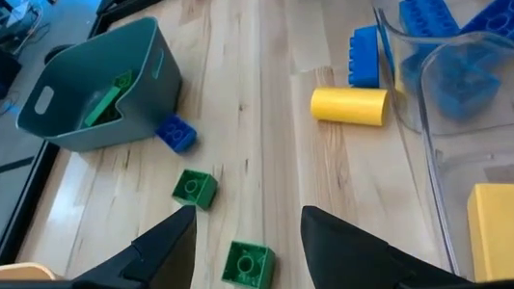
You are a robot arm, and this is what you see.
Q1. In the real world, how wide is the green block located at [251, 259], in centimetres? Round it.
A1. 4 centimetres

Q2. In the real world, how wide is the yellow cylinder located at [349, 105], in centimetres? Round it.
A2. 3 centimetres

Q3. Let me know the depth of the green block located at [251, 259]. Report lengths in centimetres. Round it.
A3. 24 centimetres

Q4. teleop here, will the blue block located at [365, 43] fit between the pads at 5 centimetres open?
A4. yes

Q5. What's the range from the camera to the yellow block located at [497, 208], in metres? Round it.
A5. 0.18 metres

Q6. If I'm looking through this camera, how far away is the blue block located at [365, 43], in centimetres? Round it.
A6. 28 centimetres

